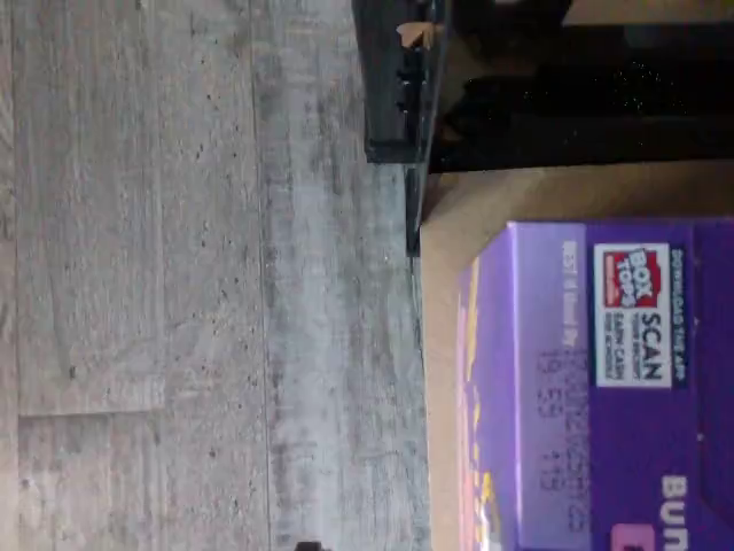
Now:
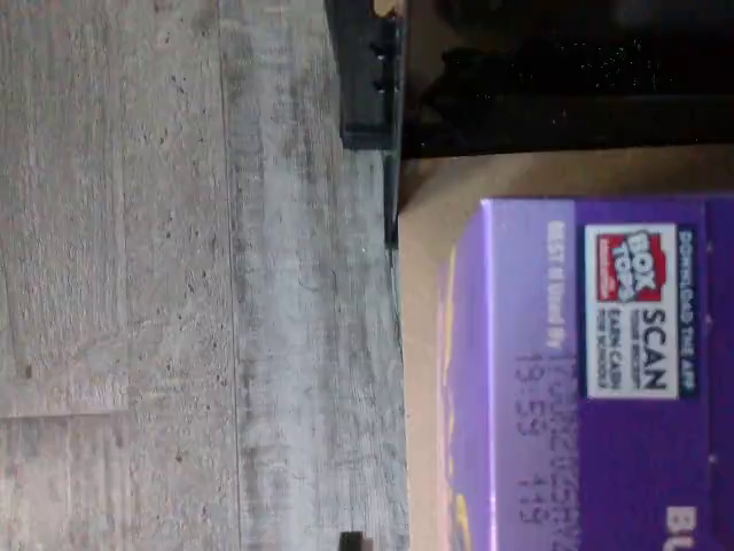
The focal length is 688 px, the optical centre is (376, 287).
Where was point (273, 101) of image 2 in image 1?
[301, 118]
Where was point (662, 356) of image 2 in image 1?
[658, 352]
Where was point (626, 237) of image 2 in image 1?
[628, 253]
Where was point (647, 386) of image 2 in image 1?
[646, 377]
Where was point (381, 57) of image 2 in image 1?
[406, 82]
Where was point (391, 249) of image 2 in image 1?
[412, 257]
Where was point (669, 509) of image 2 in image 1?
[664, 478]
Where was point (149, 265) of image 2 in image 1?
[185, 272]
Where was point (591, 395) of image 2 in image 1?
[599, 384]
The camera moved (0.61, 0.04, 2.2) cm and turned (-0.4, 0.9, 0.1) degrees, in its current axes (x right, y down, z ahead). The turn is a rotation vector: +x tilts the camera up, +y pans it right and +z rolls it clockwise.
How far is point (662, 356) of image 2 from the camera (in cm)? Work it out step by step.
Match in image 1: (658, 352)
Lens distortion: small
With the camera's turn undone = (658, 352) rotated by (0.4, -0.9, -0.1) degrees = (645, 346)
Shift in x = 645 - 662 = -17 px
Pixels from centre = 645 - 376 = 269 px
Depth = (focal length · move right - pixels from centre · move ahead) / shift = (688 · 0.61 - 269 · 2.2) / (-17) = (419.68 - 591.8) / (-17) = -172.12 / (-17) = 10.1 cm
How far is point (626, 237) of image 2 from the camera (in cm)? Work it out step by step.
Match in image 1: (628, 253)
Lens distortion: small
With the camera's turn undone = (628, 253) rotated by (0.4, -0.9, -0.1) degrees = (616, 248)
Shift in y = 248 - 237 = 11 px
Pixels from centre = 248 - 287 = -39 px
Depth = (focal length · move down - pixels from centre · move ahead) / shift = (688 · 0.04 - (-39) · 2.2) / 11 = (27.52 - (-85.8)) / 11 = 113.32 / 11 = 10.3 cm
